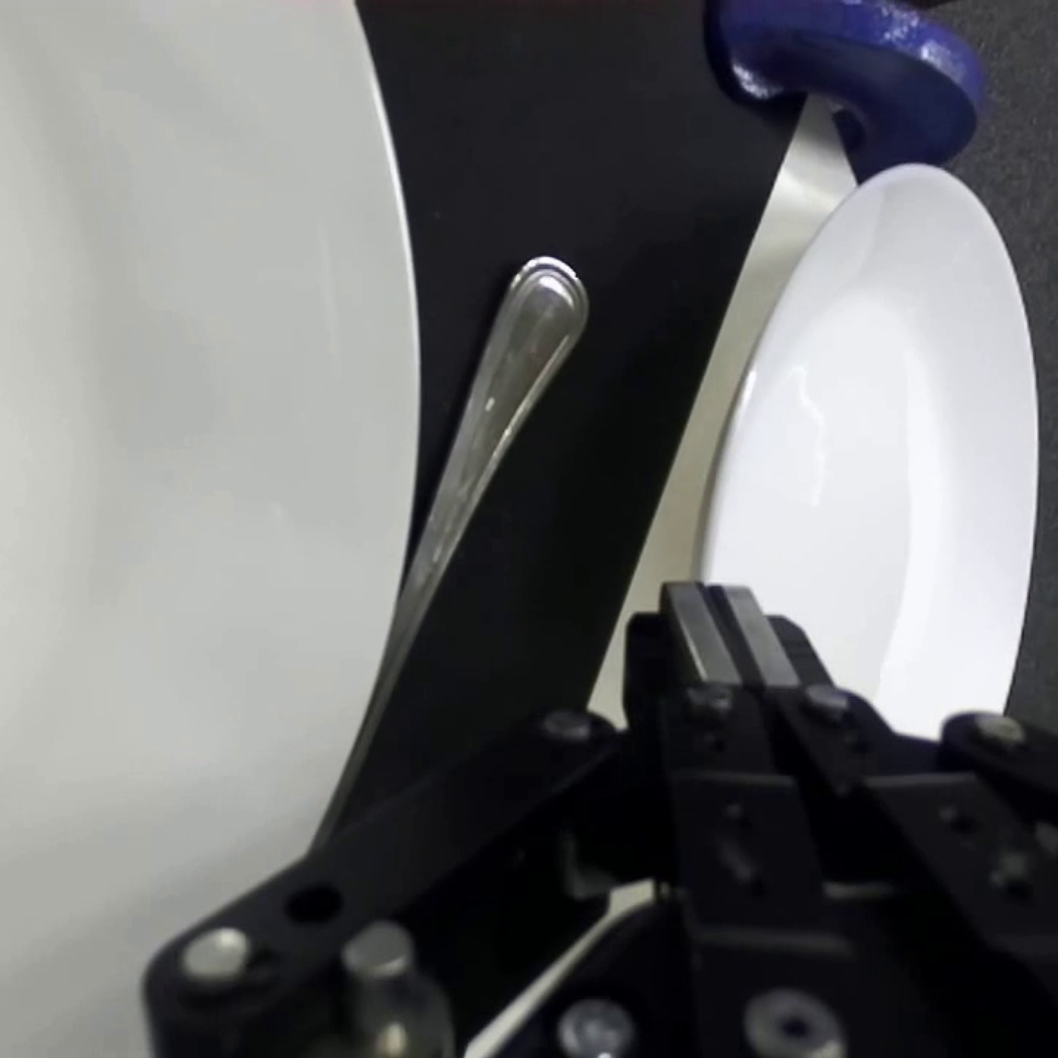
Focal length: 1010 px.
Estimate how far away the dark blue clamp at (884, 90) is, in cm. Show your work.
True span ≈ 6.0 cm
Edges: (722, 90), (985, 90)
Span in pixels = 985 − 722 = 263 px
Distance from the camera = focal length × true span / span in pixels = 1010 × 6.0 / 263 = 23.0 cm
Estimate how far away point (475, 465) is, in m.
0.181
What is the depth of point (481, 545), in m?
0.187
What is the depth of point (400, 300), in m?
0.142
